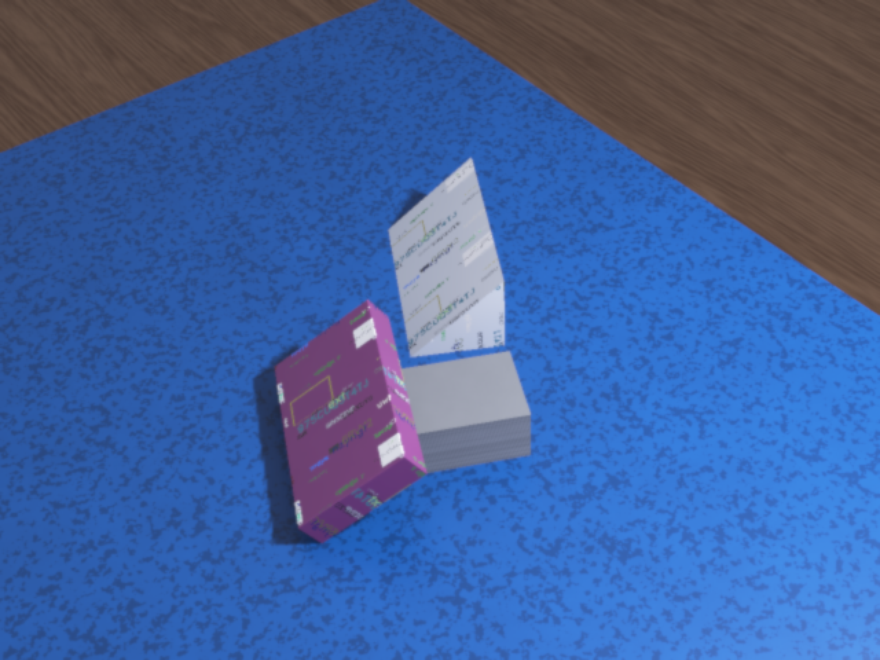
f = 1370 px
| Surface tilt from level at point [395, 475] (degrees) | 90 |
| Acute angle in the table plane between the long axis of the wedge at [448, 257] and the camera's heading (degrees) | 6 |
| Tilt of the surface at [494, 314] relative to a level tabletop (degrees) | 90 |
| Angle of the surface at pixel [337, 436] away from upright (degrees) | 55 |
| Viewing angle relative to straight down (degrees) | 47 |
